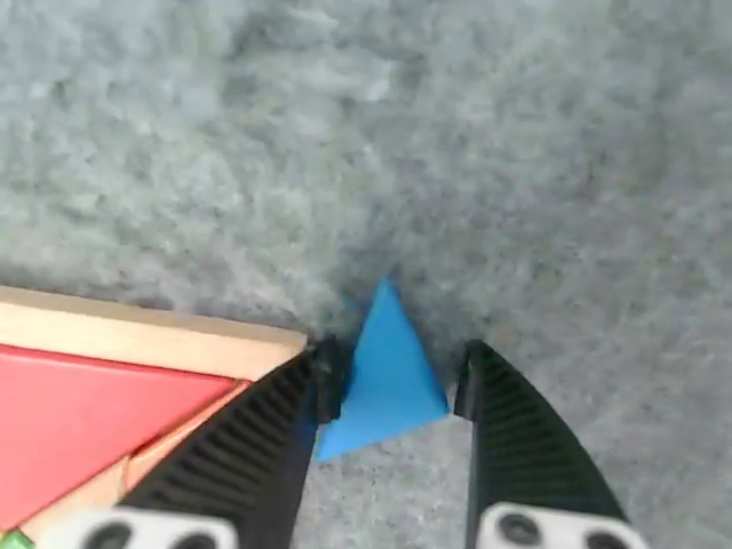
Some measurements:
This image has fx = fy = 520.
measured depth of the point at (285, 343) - 5 inches
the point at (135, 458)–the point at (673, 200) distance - 5 inches
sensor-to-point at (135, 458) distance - 5 inches
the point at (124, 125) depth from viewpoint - 4 inches
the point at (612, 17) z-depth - 4 inches
